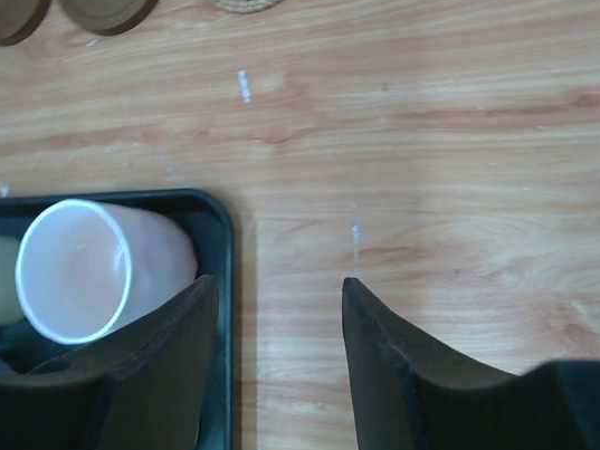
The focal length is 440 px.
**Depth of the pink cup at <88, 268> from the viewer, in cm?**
around 31.4 cm

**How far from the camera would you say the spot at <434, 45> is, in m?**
around 0.298 m

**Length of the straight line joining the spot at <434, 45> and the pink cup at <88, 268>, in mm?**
around 291 mm

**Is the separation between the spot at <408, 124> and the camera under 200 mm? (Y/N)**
N

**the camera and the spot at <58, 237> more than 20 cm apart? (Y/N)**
Y

